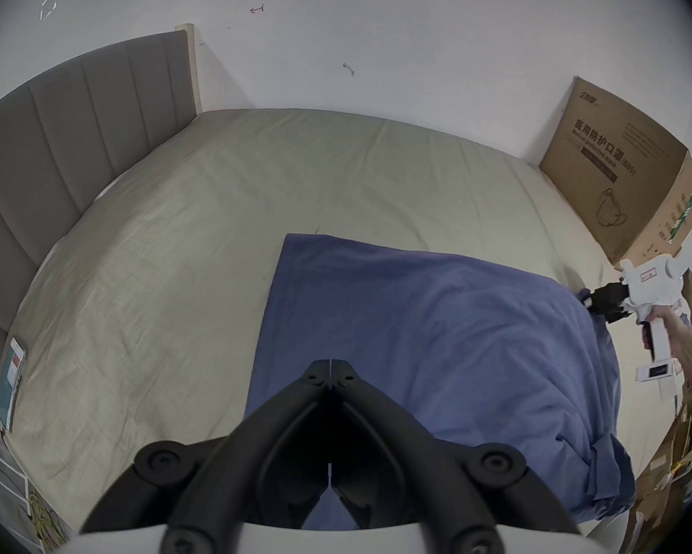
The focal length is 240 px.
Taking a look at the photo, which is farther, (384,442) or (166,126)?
(166,126)

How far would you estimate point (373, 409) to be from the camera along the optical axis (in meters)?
0.07

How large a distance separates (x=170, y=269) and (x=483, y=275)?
45.5cm

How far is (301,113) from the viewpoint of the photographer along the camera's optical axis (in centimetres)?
68.9

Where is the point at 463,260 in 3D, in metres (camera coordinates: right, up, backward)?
(0.184, 0.024, -0.354)

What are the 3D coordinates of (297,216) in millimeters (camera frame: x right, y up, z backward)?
(-75, 93, -363)

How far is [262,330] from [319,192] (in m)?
0.26

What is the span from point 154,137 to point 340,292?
0.73 m

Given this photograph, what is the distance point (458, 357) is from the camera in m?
0.26

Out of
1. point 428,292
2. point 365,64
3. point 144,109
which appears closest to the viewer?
point 428,292

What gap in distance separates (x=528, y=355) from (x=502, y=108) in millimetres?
912

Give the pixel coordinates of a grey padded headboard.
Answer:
(33, 177)

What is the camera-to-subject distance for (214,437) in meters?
0.18

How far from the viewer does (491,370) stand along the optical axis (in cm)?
25.0

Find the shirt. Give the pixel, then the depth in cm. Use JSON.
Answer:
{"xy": [431, 349], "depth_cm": 26.2}

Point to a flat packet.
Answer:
(10, 377)

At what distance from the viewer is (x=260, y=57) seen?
56.9 cm

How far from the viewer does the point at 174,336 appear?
0.23 m

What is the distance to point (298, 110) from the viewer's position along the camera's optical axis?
709 mm

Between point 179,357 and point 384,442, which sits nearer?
point 384,442
